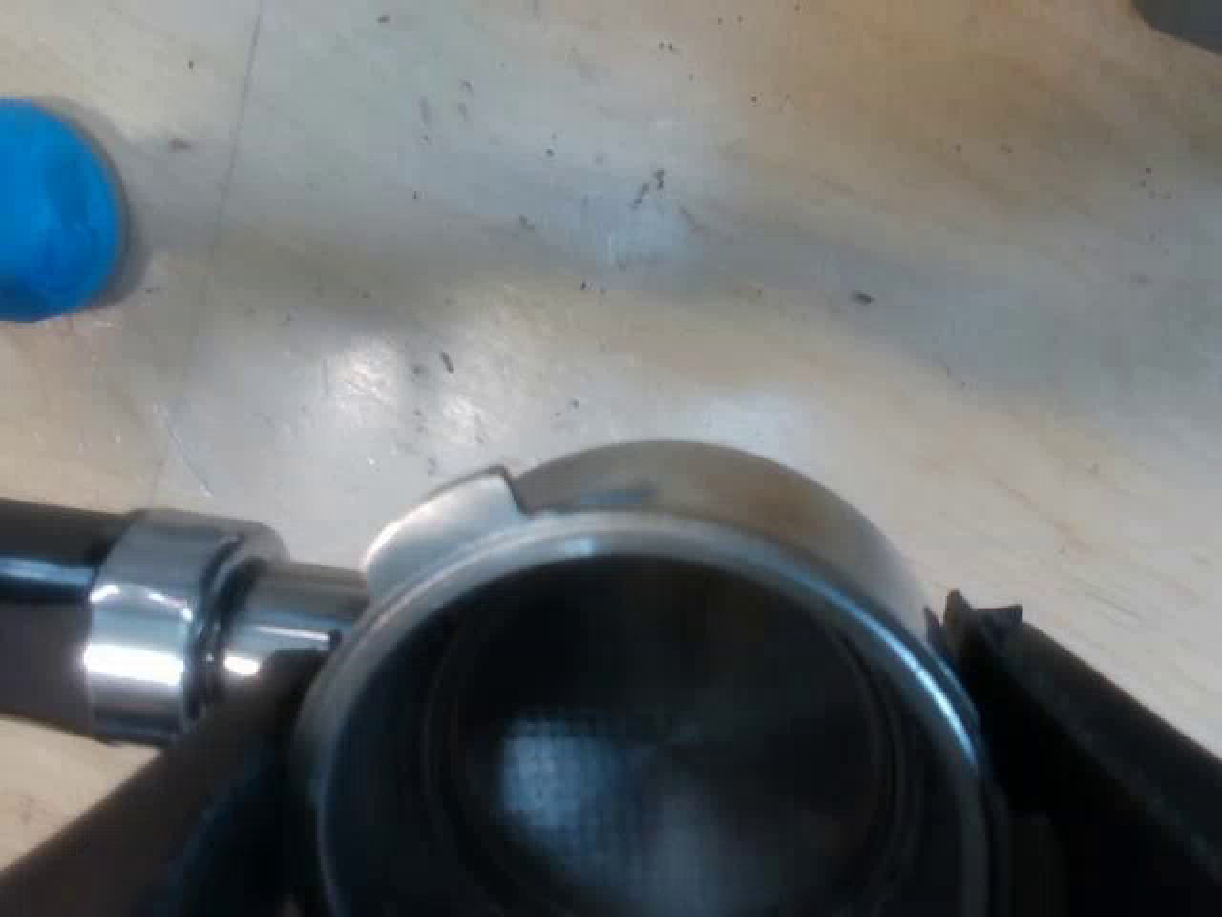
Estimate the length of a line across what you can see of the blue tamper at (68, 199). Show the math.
Real span ≈ 4.5 cm
Edge pixels: (68, 117), (68, 314)
Span in the image = 314 - 117 = 197 px
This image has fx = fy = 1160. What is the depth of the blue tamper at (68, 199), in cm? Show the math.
Distance = focal length * real span / span in the image = 1160 * 4.5 / 197 = 26.5 cm
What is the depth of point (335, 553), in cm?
29.3
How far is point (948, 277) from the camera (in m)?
0.257
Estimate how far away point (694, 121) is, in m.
0.254
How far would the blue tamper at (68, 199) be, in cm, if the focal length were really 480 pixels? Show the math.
Distance = focal length * real span / span in the image = 480 * 4.5 / 197 = 11.0 cm
